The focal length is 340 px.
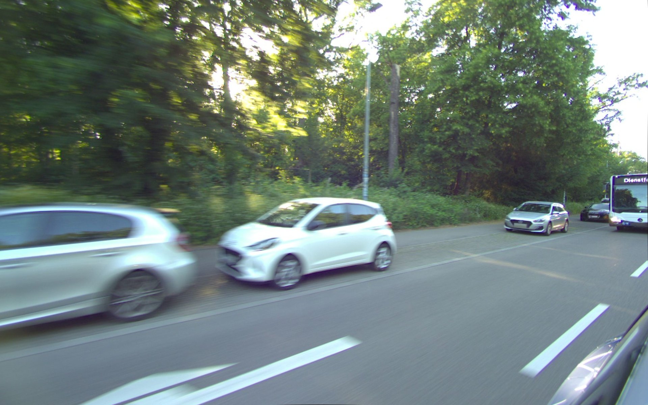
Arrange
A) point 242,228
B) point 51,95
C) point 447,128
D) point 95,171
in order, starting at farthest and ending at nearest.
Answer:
point 447,128
point 95,171
point 51,95
point 242,228

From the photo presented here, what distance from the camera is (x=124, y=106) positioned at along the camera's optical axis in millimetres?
6245

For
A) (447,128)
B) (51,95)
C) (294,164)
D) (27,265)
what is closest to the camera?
(27,265)

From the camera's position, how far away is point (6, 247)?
3.47m

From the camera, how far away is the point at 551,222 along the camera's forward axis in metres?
14.8

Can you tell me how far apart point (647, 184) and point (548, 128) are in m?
5.18

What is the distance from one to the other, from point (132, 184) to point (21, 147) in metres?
2.65

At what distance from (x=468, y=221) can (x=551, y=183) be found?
12.1 meters

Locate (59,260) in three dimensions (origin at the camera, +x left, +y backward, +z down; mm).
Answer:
(2838, -3659, 644)

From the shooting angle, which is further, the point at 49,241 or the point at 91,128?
the point at 91,128

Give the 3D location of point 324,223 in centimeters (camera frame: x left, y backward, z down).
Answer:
(-10, -701, 49)

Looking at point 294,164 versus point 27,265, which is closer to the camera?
point 27,265

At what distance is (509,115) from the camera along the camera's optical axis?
734 inches

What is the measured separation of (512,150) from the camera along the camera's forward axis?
2714 cm

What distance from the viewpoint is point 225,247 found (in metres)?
5.92

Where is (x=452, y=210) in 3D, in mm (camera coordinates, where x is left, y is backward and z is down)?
(-7343, -18521, 630)

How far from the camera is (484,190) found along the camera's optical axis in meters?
26.5

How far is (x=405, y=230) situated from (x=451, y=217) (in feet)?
15.2

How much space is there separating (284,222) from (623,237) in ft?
52.2

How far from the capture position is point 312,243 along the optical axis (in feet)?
19.5

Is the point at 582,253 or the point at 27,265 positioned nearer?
the point at 27,265

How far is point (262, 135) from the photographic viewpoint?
1086cm

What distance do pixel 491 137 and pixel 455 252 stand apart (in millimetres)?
15232
